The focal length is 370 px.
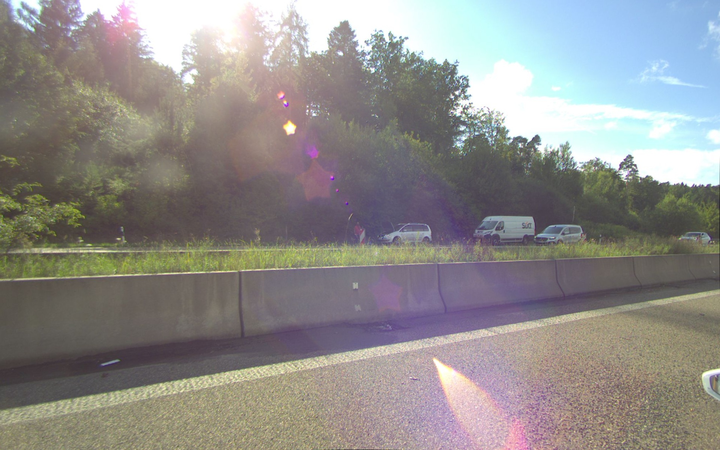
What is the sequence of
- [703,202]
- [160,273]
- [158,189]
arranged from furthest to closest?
[703,202] > [158,189] > [160,273]

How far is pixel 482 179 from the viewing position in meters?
37.3

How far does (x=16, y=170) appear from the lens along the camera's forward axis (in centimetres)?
2031

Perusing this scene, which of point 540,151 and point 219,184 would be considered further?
point 540,151

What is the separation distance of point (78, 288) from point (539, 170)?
8218cm

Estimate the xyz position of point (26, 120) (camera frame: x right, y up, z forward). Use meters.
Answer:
(-20.12, 6.18, 22.10)

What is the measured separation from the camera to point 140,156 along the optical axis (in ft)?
81.2

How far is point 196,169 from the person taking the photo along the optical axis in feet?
85.2

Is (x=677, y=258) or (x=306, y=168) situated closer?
(x=677, y=258)

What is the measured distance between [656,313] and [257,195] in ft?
80.6

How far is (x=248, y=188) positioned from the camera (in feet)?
85.5

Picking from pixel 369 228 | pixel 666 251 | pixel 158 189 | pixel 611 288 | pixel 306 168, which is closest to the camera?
pixel 611 288

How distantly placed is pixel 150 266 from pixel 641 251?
40.3ft

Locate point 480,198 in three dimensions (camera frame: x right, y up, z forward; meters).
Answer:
(12.48, 2.97, 39.25)

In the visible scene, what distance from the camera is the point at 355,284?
230 inches

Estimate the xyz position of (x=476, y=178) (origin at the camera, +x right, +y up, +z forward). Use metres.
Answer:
(11.58, 4.81, 37.78)

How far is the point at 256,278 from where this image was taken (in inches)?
201

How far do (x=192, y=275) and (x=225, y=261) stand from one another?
64 cm

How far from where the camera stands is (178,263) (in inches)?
193

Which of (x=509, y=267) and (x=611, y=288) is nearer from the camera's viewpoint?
(x=509, y=267)

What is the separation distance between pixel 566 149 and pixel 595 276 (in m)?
76.4

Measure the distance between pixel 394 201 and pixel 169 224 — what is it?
693 inches

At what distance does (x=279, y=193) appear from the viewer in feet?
92.5
